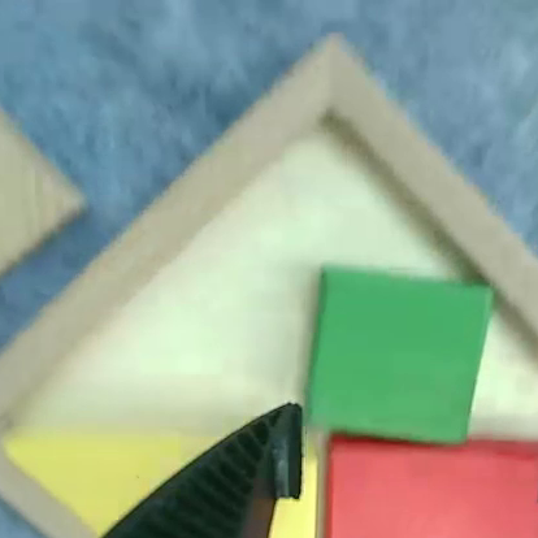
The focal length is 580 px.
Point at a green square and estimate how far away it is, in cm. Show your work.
Location: (398, 352)
Edges: (312, 346), (479, 366)
Size in the image = √((479 − 312)² + (366 − 346)²) = 168 px
Actual size ≈ 3.5 cm
Distance from the camera = focal length × actual size ÷ size in the image = 580 × 3.5 ÷ 168 = 12.1 cm
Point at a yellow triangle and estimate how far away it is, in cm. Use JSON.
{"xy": [105, 476], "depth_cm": 12.7}
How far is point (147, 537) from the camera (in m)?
0.09
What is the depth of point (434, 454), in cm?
12.6
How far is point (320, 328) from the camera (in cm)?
12.1
